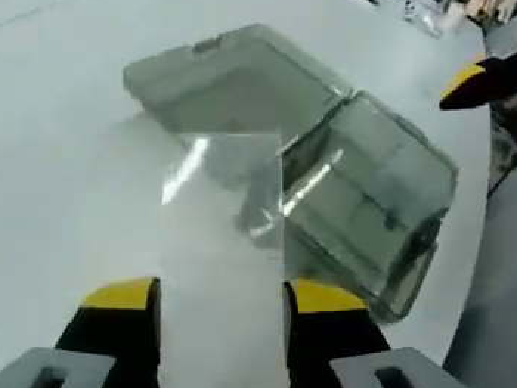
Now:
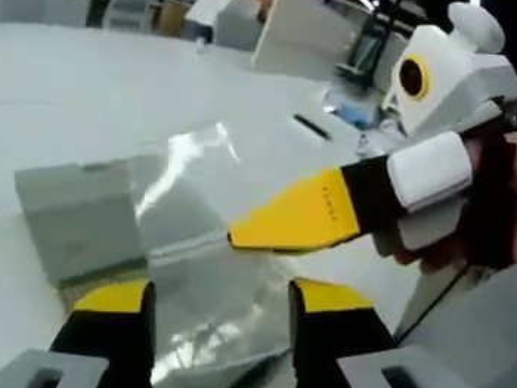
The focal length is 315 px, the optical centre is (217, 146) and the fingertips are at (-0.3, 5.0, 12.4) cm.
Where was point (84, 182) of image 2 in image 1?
[197, 63]
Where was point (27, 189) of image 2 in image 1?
[141, 82]
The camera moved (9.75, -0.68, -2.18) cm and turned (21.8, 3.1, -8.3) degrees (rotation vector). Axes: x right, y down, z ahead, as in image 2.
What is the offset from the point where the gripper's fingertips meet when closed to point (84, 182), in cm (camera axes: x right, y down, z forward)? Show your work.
Match in image 1: (197, 63)
Lens distortion: too large to triangulate
Depth by eye ≈ 27.6 cm
Right of the camera ≈ -12.5 cm
Down from the camera ≈ 3.3 cm
Offset = (right, down, depth) − fingertips = (-12.5, 3.3, 27.6) − (-0.3, 5.0, 12.4) = (-12.2, -1.7, 15.2) cm
If I closed now, would that point be between the fingertips? no
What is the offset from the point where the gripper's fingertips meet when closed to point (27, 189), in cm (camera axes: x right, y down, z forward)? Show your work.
Match in image 1: (141, 82)
Lens distortion: too large to triangulate
Depth by eye ≈ 23.3 cm
Right of the camera ≈ -16.4 cm
Down from the camera ≈ 3.7 cm
Offset = (right, down, depth) − fingertips = (-16.4, 3.7, 23.3) − (-0.3, 5.0, 12.4) = (-16.1, -1.3, 10.9) cm
If I closed now, would that point be between the fingertips? no
